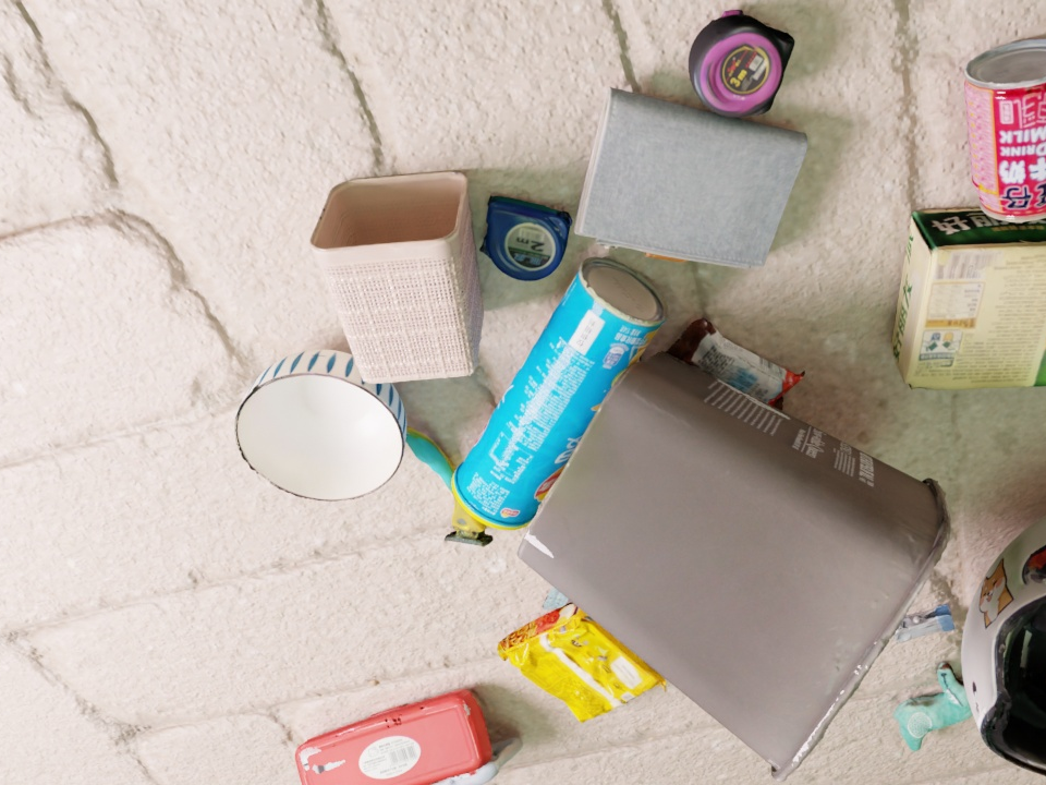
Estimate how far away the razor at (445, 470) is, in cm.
79.3
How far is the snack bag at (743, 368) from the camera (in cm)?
74.0
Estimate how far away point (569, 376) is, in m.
0.689
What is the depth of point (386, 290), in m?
0.609
